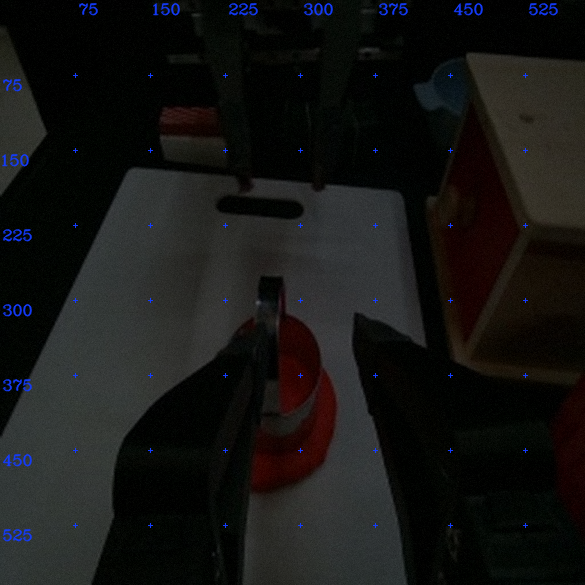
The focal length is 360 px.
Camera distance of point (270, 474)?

About 8 in from the camera.

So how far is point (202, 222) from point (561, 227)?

Roughly 10 in in a straight line.

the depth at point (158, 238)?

Looks like 12 in.

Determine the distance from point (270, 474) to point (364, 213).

My estimate is 8 in.

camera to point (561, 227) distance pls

Point (561, 227) sits about 7 in away.

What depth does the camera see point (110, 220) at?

Maybe 13 in.

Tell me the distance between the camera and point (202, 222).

Approximately 13 in.

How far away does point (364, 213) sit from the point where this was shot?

It's roughly 13 in from the lens.

